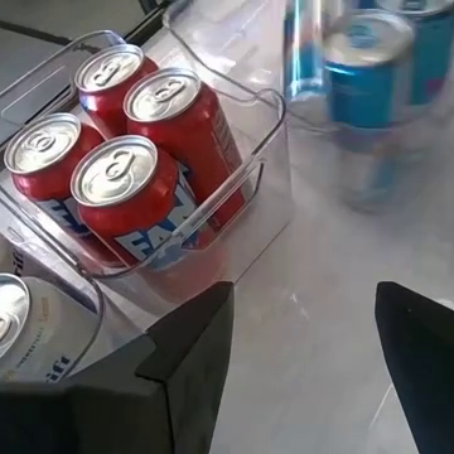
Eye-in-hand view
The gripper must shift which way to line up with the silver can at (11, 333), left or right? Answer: left
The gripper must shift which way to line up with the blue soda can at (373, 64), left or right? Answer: right
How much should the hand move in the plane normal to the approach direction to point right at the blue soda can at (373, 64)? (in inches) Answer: 1.9 right, 2.6 up
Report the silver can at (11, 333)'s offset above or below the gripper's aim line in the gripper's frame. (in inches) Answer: 2.2 down
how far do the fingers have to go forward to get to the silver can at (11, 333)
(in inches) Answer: 2.6
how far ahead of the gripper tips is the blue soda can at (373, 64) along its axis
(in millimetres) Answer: 159
